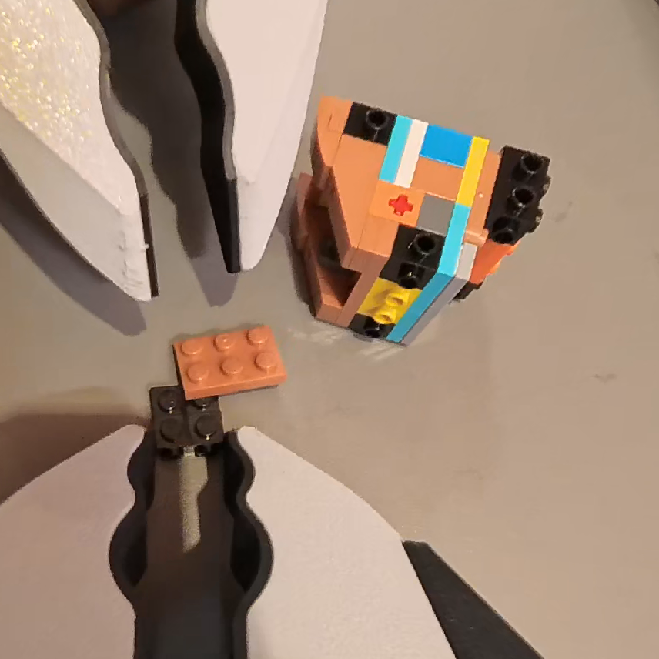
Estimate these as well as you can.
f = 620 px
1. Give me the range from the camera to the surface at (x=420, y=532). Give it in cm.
14.6
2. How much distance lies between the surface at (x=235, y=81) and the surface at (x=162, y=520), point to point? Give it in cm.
8.9
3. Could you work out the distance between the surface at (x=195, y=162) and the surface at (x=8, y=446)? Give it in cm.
8.9
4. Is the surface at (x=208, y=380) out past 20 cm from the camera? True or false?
False.
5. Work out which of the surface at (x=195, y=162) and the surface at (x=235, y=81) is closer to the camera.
surface at (x=235, y=81)
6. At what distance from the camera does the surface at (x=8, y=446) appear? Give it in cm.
13.2
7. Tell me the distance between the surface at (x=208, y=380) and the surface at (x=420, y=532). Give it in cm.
6.1
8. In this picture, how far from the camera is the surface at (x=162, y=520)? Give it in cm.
13.3
